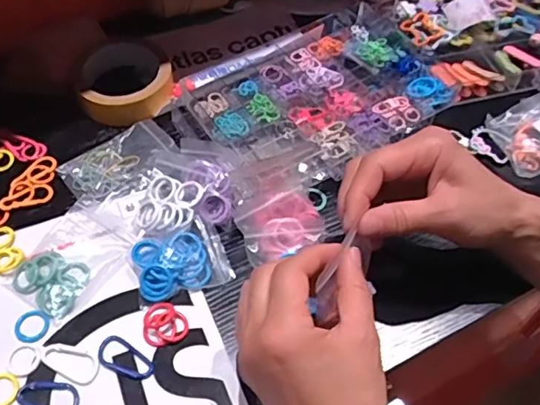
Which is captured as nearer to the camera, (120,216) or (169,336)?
(169,336)

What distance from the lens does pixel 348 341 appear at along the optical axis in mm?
304

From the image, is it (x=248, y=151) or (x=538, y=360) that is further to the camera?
(x=538, y=360)

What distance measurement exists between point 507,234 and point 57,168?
1.236ft

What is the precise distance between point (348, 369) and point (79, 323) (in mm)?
215

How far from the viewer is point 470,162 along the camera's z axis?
1.231 ft

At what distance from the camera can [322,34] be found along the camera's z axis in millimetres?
558

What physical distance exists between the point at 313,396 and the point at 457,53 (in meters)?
0.427

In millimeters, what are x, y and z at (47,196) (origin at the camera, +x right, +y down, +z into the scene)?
(-196, -5, 468)

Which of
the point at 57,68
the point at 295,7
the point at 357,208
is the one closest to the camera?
the point at 357,208

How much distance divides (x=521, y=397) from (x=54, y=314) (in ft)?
3.432

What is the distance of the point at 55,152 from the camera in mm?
500

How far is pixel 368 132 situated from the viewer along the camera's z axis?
0.476m

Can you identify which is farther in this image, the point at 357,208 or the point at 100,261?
the point at 100,261

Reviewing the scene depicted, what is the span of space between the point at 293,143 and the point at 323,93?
2.36 inches

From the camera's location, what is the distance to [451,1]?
2.029ft

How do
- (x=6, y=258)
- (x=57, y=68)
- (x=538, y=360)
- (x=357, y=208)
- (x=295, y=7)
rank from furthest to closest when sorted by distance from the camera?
(x=538, y=360) → (x=295, y=7) → (x=57, y=68) → (x=6, y=258) → (x=357, y=208)

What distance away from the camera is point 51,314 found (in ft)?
1.323

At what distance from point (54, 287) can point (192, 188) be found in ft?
0.444

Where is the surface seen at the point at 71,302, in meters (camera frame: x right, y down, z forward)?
(-0.154, 0.077, 0.409)

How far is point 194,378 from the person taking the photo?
380 mm

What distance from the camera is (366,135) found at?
0.473 meters

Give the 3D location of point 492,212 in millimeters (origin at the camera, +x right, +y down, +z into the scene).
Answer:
(144, 7, 365)
